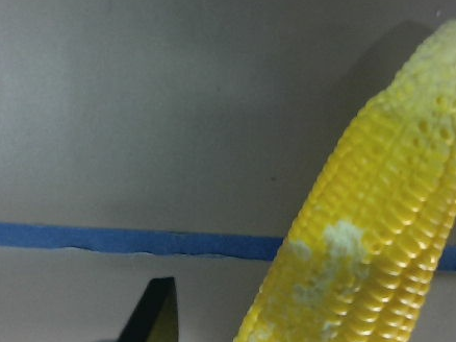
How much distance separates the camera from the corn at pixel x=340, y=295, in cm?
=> ~14.1cm
